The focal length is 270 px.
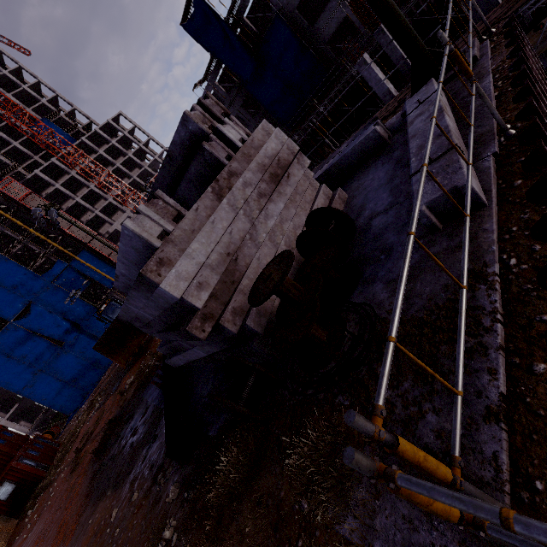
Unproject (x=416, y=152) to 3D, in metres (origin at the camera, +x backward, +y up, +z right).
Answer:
(-3.97, 1.75, 2.08)

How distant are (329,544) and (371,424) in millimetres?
1925

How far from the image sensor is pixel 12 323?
43094mm

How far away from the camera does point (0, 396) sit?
48.2m

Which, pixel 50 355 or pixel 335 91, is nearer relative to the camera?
pixel 335 91

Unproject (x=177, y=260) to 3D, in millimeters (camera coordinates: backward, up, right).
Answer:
(-3729, 181, -1311)

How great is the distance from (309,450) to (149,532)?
3.60 m

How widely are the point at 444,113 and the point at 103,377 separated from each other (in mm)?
49010

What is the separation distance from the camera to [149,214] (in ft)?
11.9

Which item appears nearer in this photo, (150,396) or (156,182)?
(156,182)

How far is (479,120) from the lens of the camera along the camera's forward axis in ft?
12.7

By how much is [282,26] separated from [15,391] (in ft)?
194

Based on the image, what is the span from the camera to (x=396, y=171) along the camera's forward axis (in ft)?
16.4

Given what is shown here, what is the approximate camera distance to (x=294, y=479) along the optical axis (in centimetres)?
263

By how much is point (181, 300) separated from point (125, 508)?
4921mm

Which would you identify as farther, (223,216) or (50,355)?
(50,355)

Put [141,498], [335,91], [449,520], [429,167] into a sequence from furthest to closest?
[335,91] > [141,498] > [429,167] > [449,520]

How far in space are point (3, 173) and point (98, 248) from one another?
2288 cm

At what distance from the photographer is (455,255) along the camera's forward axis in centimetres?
277

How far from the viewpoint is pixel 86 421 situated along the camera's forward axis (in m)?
21.8

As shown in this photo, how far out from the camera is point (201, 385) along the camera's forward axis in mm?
6309

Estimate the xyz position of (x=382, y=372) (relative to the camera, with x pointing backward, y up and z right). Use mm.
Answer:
(-1056, -381, 421)

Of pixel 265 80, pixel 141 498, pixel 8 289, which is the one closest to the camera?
pixel 141 498
